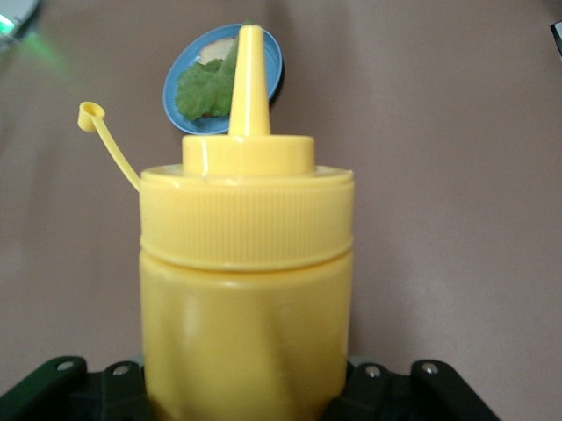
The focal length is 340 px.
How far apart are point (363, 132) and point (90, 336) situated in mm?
464

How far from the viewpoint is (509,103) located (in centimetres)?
38.9

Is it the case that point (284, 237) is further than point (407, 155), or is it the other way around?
point (407, 155)

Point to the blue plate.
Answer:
(268, 53)

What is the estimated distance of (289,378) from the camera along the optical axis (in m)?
0.08

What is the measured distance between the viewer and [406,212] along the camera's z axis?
1.271 feet

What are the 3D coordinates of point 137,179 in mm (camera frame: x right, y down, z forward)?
(-81, -18, 189)

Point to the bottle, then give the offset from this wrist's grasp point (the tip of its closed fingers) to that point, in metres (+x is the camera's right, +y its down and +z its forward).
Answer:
(248,289), offset (0.003, -0.043, -0.091)

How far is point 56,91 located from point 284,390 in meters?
0.80

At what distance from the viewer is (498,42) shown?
0.42 meters

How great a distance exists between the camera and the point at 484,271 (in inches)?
13.58

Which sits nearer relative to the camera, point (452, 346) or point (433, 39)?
point (452, 346)

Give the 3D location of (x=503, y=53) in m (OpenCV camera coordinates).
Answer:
(0.268, -0.194, 0.409)

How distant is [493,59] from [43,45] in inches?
34.24

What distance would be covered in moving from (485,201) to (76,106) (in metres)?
0.69

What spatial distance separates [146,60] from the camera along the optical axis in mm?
616

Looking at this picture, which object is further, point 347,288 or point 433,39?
point 433,39

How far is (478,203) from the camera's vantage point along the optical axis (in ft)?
1.20

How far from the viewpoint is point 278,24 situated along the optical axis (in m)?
0.54
